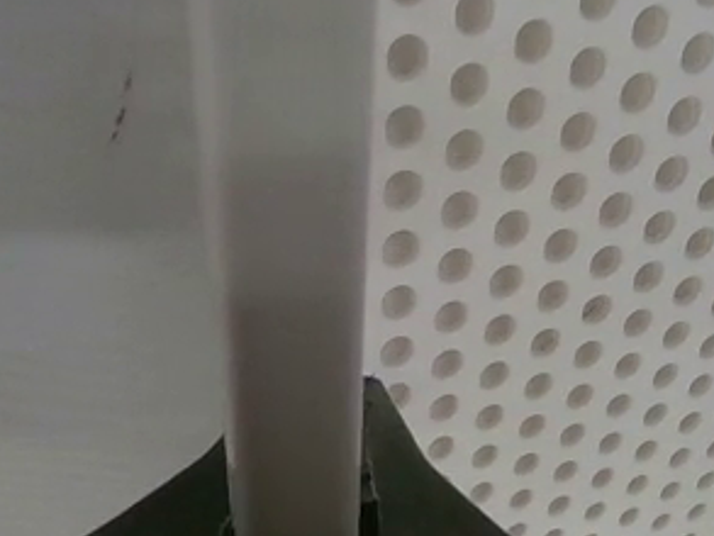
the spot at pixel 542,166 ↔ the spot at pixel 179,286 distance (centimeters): 7.1
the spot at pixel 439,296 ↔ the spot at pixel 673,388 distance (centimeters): 7.4
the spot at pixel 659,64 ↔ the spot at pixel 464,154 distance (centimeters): 3.9
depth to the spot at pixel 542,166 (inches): 7.0
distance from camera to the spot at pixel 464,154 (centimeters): 17.2
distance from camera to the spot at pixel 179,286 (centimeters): 17.4
